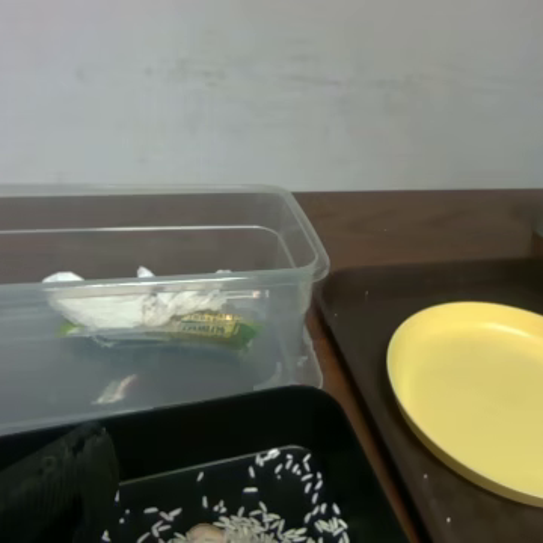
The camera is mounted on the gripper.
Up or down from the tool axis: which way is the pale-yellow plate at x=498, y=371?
down

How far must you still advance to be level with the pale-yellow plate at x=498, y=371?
9.0in

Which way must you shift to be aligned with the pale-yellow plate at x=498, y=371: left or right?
right

